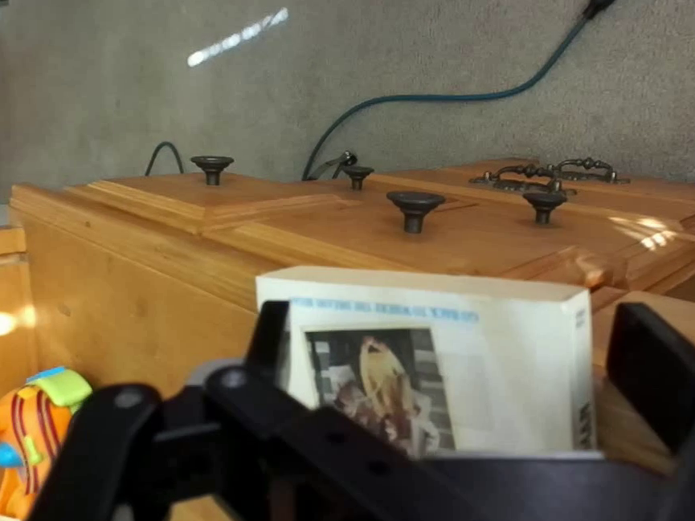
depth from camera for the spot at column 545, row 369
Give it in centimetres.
14.1 cm

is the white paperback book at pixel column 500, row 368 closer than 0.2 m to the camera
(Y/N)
Y

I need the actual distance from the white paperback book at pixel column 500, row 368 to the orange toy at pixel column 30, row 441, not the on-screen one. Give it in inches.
11.4 in

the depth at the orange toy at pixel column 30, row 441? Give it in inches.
12.8 in

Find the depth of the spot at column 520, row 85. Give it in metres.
0.945 m

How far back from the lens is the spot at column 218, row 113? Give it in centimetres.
153.8 cm

